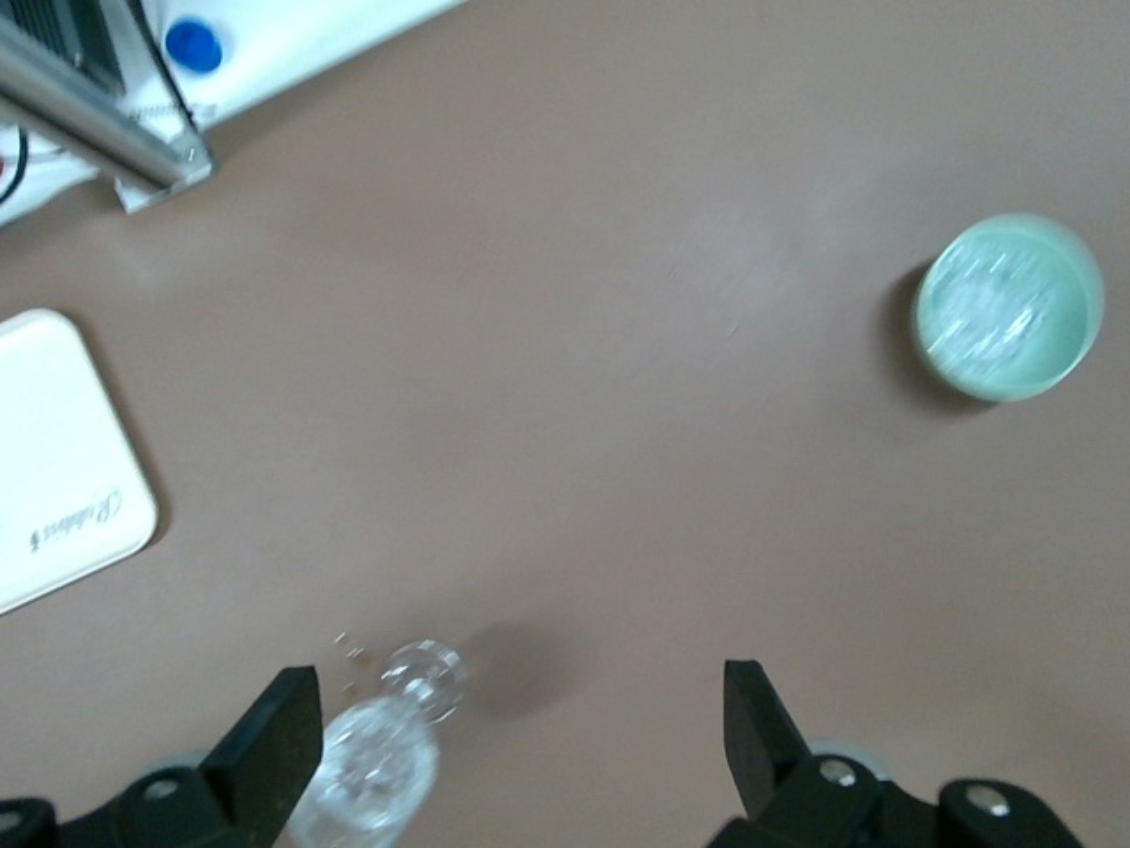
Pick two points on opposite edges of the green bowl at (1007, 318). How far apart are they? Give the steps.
True size ~ 12.9 cm
Edge pixels: (945, 252), (1076, 365)
Size in pixels = sqrt((1076 - 945)**2 + (365 - 252)**2) = 173 px
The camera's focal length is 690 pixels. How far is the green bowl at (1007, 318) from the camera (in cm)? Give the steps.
Depth = focal length * true size / size in pixels = 690 * 12.9 / 173 = 51.5 cm
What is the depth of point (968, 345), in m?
0.539
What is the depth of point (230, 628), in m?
0.579
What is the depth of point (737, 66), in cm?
57.2
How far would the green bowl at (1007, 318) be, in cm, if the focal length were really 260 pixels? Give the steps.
Depth = focal length * true size / size in pixels = 260 * 12.9 / 173 = 19.4 cm
